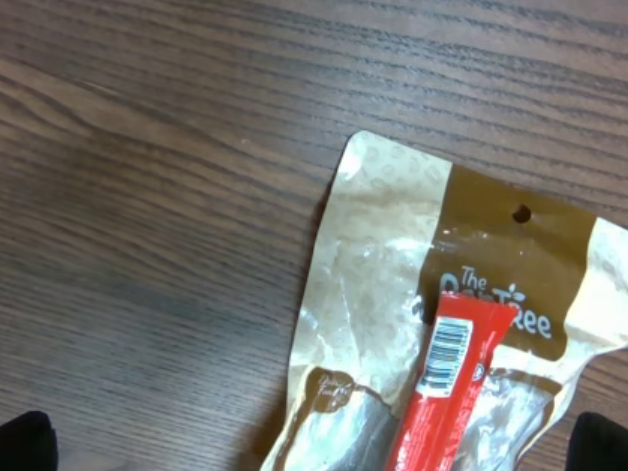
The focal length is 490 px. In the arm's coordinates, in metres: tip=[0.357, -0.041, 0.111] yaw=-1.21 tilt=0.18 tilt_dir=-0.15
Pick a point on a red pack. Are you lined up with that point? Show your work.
Red pack: at (474, 320)
Spot straight below the gripper: (278, 262)
Gap right in the picture ≈ 0.073 m
Gap up in the picture ≈ -0.013 m
Picture right, in the arm's axes = (cos(yaw), sin(yaw)) = (cos(-1.21), sin(-1.21)) = (0.353, -0.936)
Picture up, in the arm's axes = (-sin(yaw), cos(yaw)) = (0.936, 0.353)
Move = gap right * picture right + gap up * picture up = 0.073 * (0.353, -0.936) + (-0.013) * (0.936, 0.353) = (0.014, -0.073) m
Target = tip + move = (0.357, -0.041) + (0.014, -0.073) = (0.371, -0.114) m
Length of the move = sqrt(0.014^2 + (-0.073)^2) = 0.074 m
Lined up (within 0.02 m)? 0.074 >= 0.02, so no
